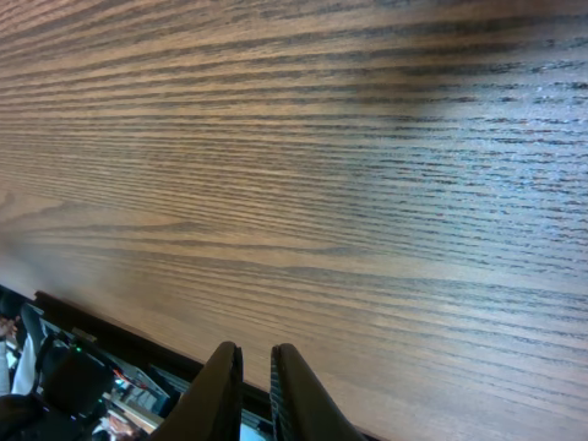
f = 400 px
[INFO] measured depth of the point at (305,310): 19 cm
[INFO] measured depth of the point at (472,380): 16 cm
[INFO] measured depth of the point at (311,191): 13 cm
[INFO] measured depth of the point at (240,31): 9 cm
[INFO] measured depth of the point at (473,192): 10 cm
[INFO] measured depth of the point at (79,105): 15 cm
